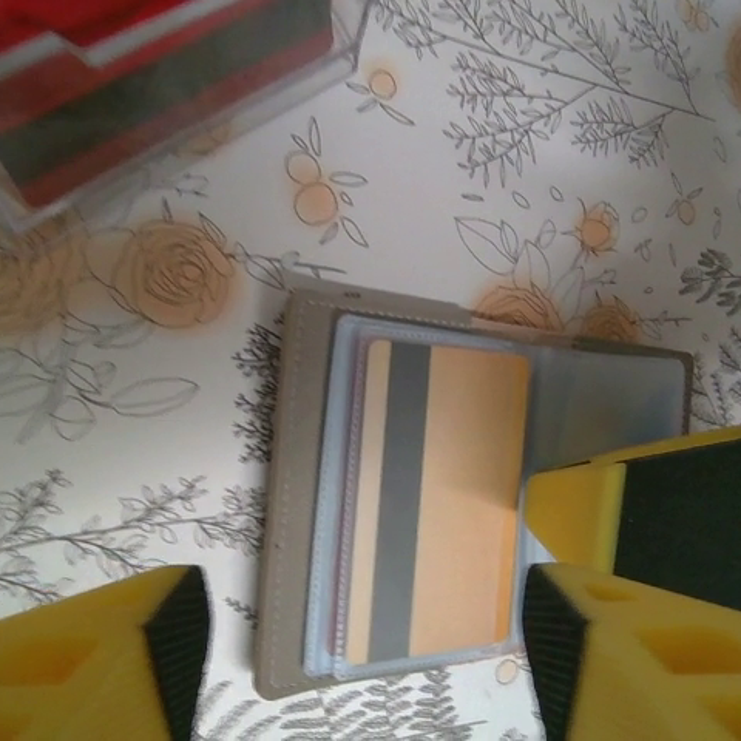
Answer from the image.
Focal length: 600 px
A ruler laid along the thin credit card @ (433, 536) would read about 8.6cm.
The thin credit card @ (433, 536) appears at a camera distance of 16.7cm.
